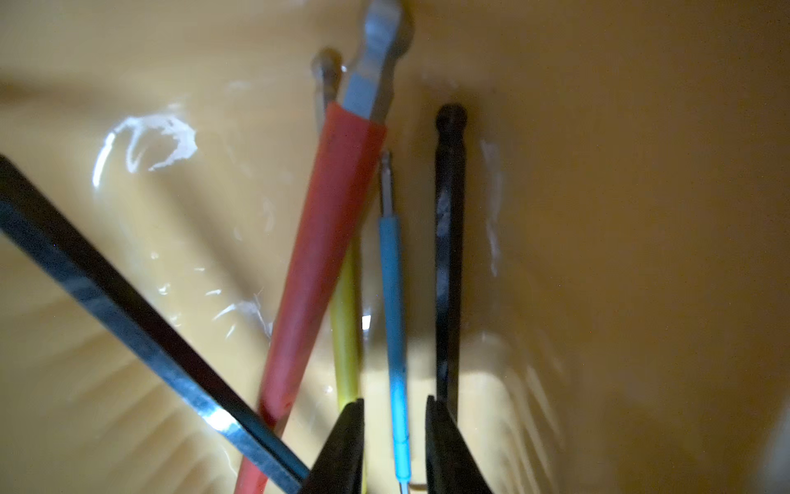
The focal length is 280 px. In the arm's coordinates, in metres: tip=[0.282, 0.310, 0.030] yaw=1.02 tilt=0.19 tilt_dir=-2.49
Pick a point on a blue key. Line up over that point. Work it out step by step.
Blue key: pixel (391, 278)
Where the gripper would land: (395, 396)
Offset right in the image ~ -0.002 m
Offset up in the image ~ 0.045 m
Image right, in the arm's axes = (cos(yaw), sin(yaw)) = (cos(1.02), sin(1.02)) = (0.523, 0.852)
Image up, in the arm's axes = (-sin(yaw), cos(yaw)) = (-0.852, 0.523)
Move = offset right * image right + offset up * image up = -0.002 * (0.523, 0.852) + 0.045 * (-0.852, 0.523) = (-0.039, 0.022) m
Goal = tip + move = (0.282, 0.310) + (-0.039, 0.022) = (0.243, 0.332) m
Distance to move = sqrt((-0.039)**2 + 0.022**2) = 0.045 m
Lined up already (within 0.02 m)? 0.045 >= 0.02, so no
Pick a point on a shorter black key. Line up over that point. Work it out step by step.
Shorter black key: pixel (449, 257)
Where the gripper would land: (395, 396)
Offset right in the image ~ 0.015 m
Offset up in the image ~ 0.050 m
Image right, in the arm's axes = (cos(yaw), sin(yaw)) = (cos(1.02), sin(1.02)) = (0.523, 0.852)
Image up, in the arm's axes = (-sin(yaw), cos(yaw)) = (-0.852, 0.523)
Move = offset right * image right + offset up * image up = 0.015 * (0.523, 0.852) + 0.050 * (-0.852, 0.523) = (-0.035, 0.039) m
Goal = tip + move = (0.282, 0.310) + (-0.035, 0.039) = (0.247, 0.349) m
Distance to move = sqrt((-0.035)**2 + 0.039**2) = 0.052 m
Lined up already (within 0.02 m)? 0.052 >= 0.02, so no
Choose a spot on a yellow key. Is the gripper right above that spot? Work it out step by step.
Yellow key: pixel (345, 341)
Where the gripper would land: (395, 396)
Offset right in the image ~ -0.016 m
Offset up in the image ~ 0.023 m
Image right, in the arm's axes = (cos(yaw), sin(yaw)) = (cos(1.02), sin(1.02)) = (0.523, 0.852)
Image up, in the arm's axes = (-sin(yaw), cos(yaw)) = (-0.852, 0.523)
Move = offset right * image right + offset up * image up = -0.016 * (0.523, 0.852) + 0.023 * (-0.852, 0.523) = (-0.028, -0.002) m
Goal = tip + move = (0.282, 0.310) + (-0.028, -0.002) = (0.254, 0.308) m
Distance to move = sqrt((-0.028)**2 + (-0.002)**2) = 0.028 m
Lined up (within 0.02 m)? 0.028 >= 0.02, so no
